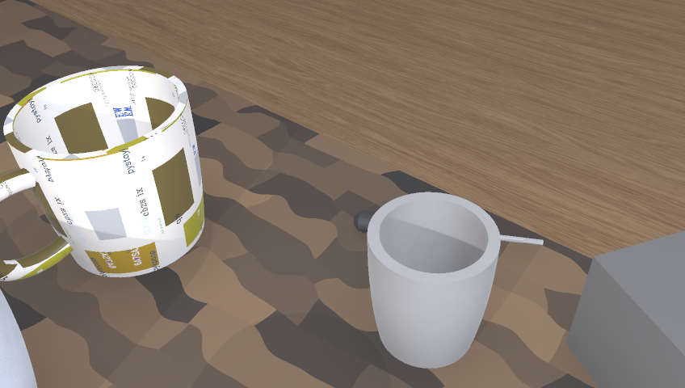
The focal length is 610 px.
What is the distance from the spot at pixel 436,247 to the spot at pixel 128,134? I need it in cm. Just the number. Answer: 19
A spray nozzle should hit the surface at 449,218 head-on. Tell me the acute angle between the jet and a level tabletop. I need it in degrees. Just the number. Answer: 1
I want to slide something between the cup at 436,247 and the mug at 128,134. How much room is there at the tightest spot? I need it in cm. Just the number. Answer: 10
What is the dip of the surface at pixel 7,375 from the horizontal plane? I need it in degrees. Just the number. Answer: 86
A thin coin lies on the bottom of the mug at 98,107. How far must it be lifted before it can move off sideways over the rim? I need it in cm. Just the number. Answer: 7
